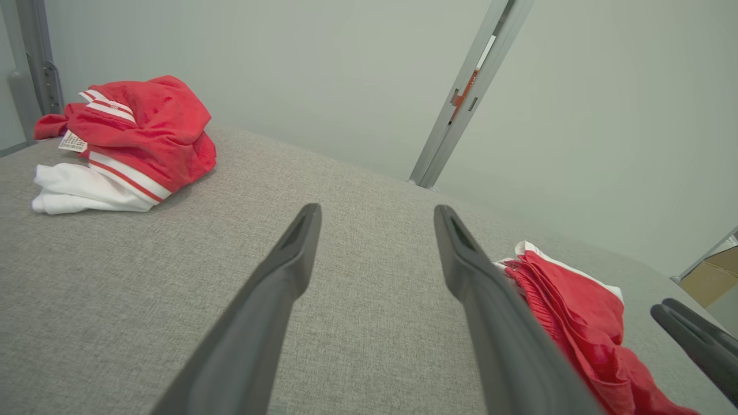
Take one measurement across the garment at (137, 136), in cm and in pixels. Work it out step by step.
Real size: about 14.7 cm
Edges: (73, 177), (197, 99)
Size in the image = sqrt((197 - 73)^2 + (177 - 99)^2) = 146 px
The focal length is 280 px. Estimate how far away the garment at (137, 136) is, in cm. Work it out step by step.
Distance from the camera = focal length * real size / size in the image = 280 * 14.7 / 146 = 28.2 cm
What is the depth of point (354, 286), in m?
0.24
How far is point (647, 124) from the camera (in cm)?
67.4
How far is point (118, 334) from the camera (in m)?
0.16
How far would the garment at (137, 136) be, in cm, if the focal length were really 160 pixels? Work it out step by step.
Distance from the camera = focal length * real size / size in the image = 160 * 14.7 / 146 = 16.1 cm
